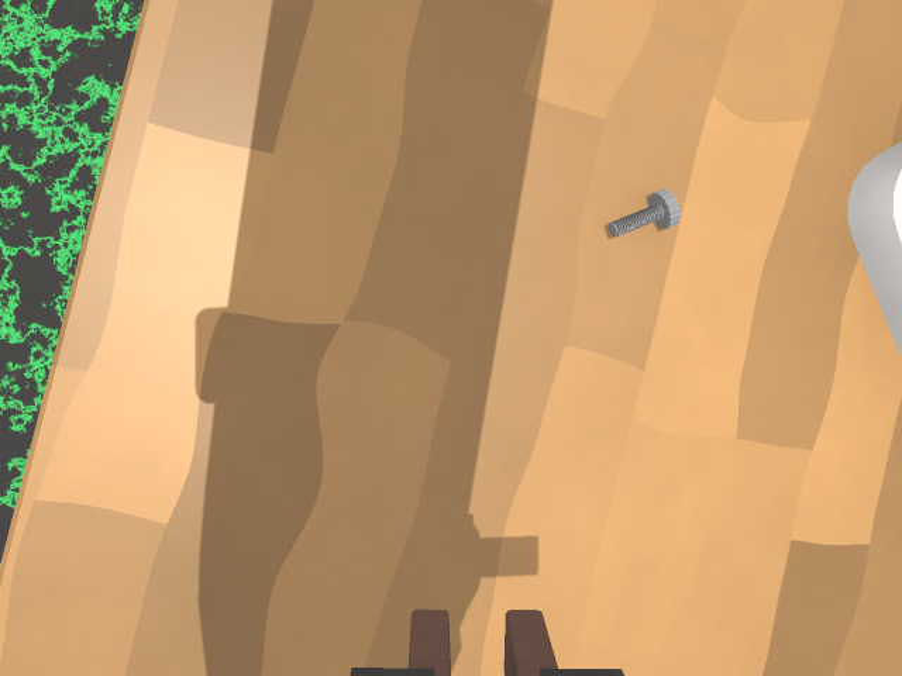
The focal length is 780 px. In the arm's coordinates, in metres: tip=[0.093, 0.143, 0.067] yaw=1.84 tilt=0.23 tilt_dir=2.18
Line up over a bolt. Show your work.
Bolt: at (654, 213)
Spot straight below the gripper: (387, 498)
Error right in the picture ≈ 0.096 m
Error up in the picture ≈ 0.104 m
Picture right, in the arm's axes = (cos(yaw), sin(yaw)) = (cos(1.84), sin(1.84)) = (-0.266, 0.964)
Picture up, in the arm's axes = (-sin(yaw), cos(yaw)) = (-0.964, -0.266)
Move = error right × picture right + error up × picture up = 0.096 × (-0.266, 0.964) + 0.104 × (-0.964, -0.266) = (-0.126, 0.065) m
Goal = tip + move = (0.093, 0.143) + (-0.126, 0.065) = (-0.033, 0.208) m
Length of the move = √((-0.126)² + 0.065²) = 0.142 m
Lined up already (within 0.02 m)? 0.142 ≥ 0.02, so no
